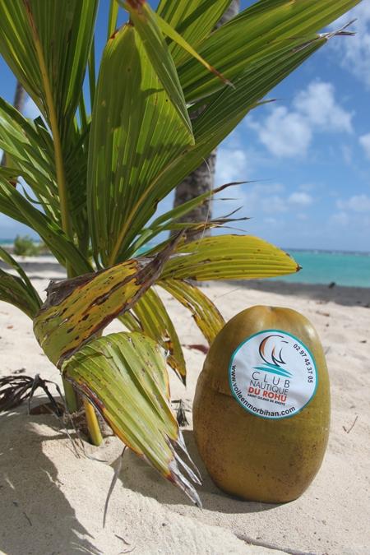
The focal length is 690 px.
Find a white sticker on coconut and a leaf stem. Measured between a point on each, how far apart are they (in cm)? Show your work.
White sticker on coconut: at (273, 375), depth: about 91.9 cm
Leaf stem: at (92, 423), depth: about 98.0 cm
Difference across the image: about 26.1 cm
Depth difference = 98.0 - 91.9 = 6.1 cm
Total distance = sqrt(difference across the image^2 + depth difference^2) = sqrt(26.1^2 + 6.1^2) = 26.8 cm
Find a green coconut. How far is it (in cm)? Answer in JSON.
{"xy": [256, 408], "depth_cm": 90.8}
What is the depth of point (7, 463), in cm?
91.7
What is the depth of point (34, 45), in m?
0.795
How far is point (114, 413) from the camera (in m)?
0.689
